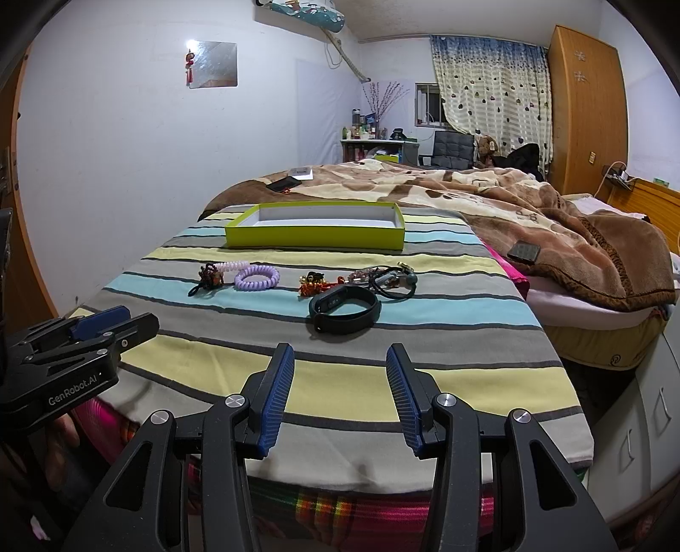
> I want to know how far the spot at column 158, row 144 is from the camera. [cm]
About 111.8 centimeters.
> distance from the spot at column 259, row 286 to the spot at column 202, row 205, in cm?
Around 160.5 centimeters.
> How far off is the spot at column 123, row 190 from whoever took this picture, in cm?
It's 104.1 centimeters away.
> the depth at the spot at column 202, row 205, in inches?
About 60.5 inches.
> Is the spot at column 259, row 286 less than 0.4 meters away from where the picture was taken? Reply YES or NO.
YES
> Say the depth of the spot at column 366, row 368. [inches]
7.1 inches, roughly.
